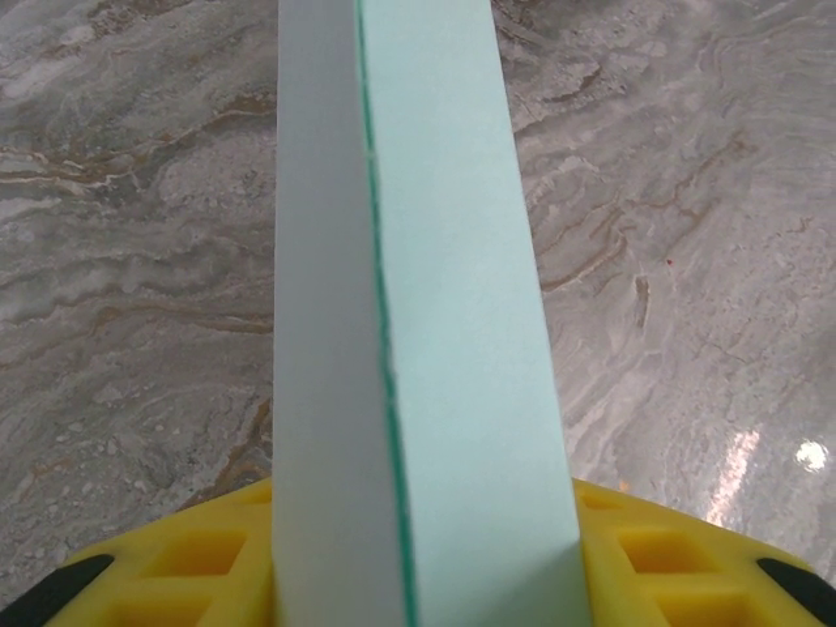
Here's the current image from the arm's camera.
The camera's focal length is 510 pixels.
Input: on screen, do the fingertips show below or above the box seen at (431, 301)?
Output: In the 2D image, the fingertips are below the box seen at (431, 301).
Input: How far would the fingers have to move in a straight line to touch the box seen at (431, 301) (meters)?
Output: 0.043 meters, roughly.
